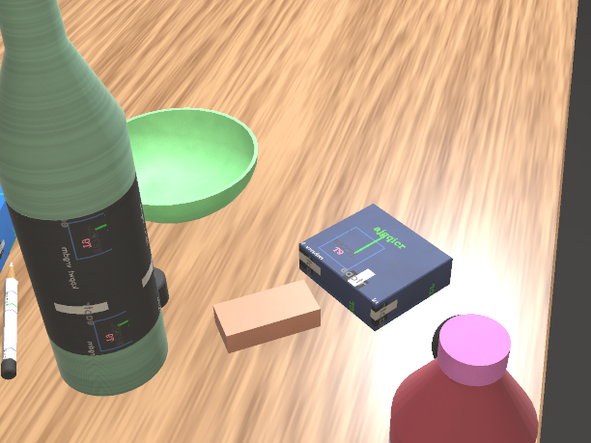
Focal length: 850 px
Q1. For this image, determine the depth of the block at (267,316).
A1. about 59.0 centimetres

Q2. What's the distance to the pencil at (10,326) from the camera position?
A2. about 60.1 centimetres

Q3. Between the bowl at (190,162) and the surface at (121,360), which is further from where the shot was taken?
A3. the bowl at (190,162)

